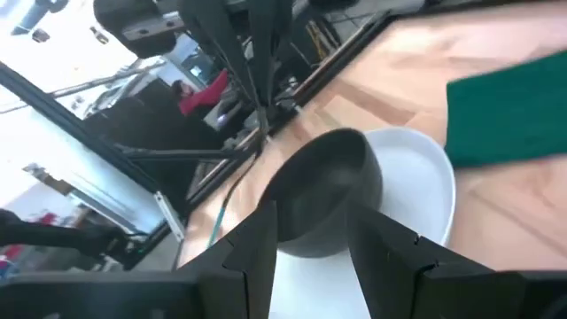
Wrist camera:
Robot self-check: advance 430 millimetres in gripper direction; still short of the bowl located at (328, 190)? Nope
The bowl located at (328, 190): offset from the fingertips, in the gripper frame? Right: 45 millimetres / down: 107 millimetres / forward: 233 millimetres
